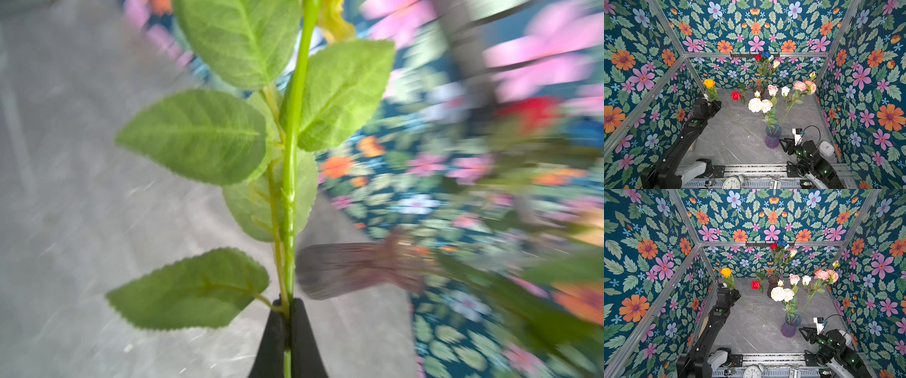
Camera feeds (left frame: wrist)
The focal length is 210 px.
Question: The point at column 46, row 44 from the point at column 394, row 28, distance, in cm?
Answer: Around 49.0 cm, point to point.

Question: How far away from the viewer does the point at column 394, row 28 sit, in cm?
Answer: It's roughly 33.2 cm from the lens.

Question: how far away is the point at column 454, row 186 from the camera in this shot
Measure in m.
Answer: About 0.542 m.

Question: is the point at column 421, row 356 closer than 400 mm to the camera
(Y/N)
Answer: N

